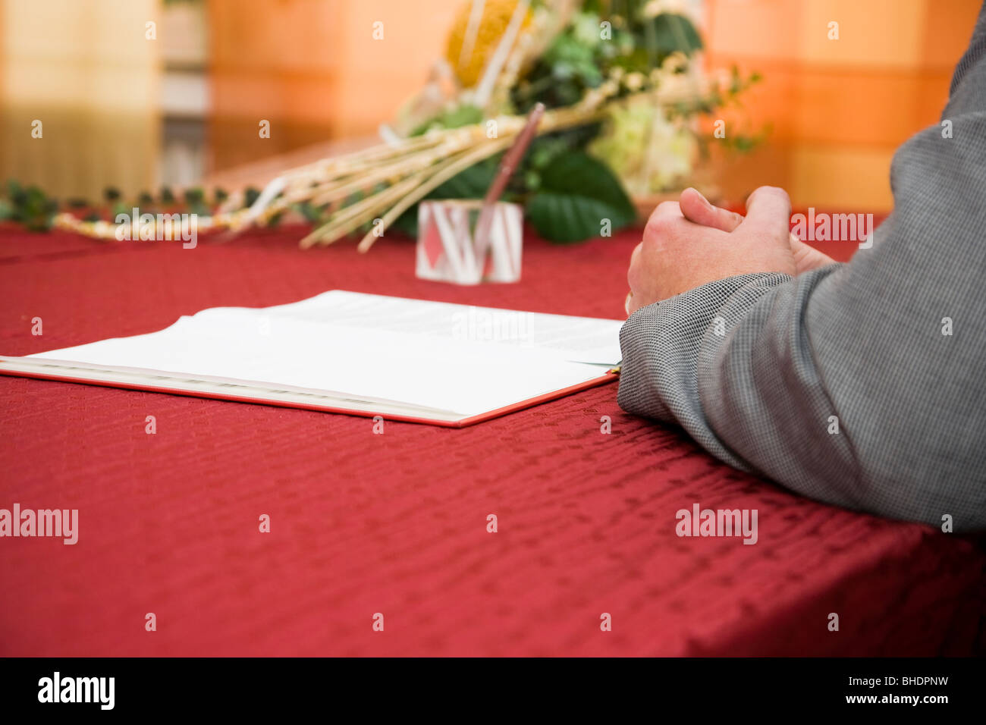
how far away is the white page of book at (370, 350) from the camera in this shot
Report lengths in mm.
=> I'd estimate 966 millimeters.
What depth does the camera see the pen holder cup at (462, 246) at in mm?
=> Depth: 1332 millimeters.
Estimate the distance from the camera to the green leaf at (578, 199). Report lengths in mm.
=> 1581 millimeters.
